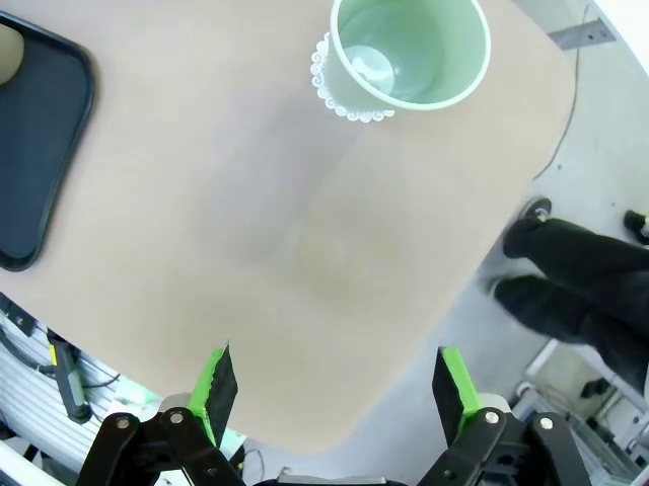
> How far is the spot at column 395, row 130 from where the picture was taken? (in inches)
About 13.0 inches.
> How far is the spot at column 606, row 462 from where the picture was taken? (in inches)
About 49.1 inches.
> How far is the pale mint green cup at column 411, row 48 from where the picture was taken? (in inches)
About 10.3 inches.
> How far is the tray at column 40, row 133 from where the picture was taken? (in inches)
About 11.2 inches.
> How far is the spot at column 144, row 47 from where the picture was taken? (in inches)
About 11.0 inches.
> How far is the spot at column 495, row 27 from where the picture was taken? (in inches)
About 12.0 inches.
